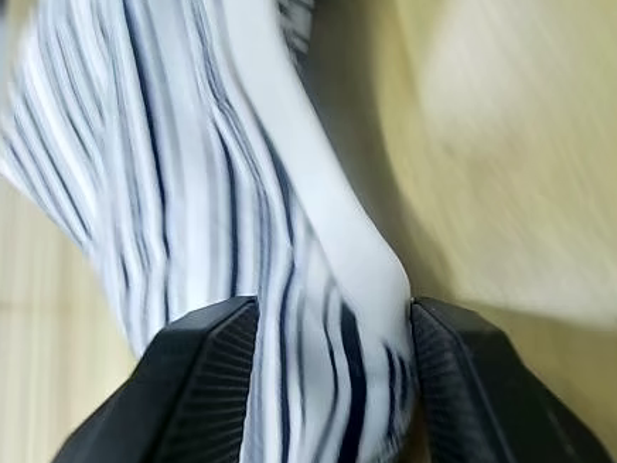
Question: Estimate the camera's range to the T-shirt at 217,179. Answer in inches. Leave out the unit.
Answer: 5.6

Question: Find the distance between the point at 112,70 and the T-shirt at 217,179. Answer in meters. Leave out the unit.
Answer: 0.063

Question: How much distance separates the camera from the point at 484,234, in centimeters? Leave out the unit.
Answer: 9.5

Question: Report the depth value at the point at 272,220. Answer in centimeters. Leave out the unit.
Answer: 12.6

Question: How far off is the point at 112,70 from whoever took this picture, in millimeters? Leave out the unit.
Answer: 169

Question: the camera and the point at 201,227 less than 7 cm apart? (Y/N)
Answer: N

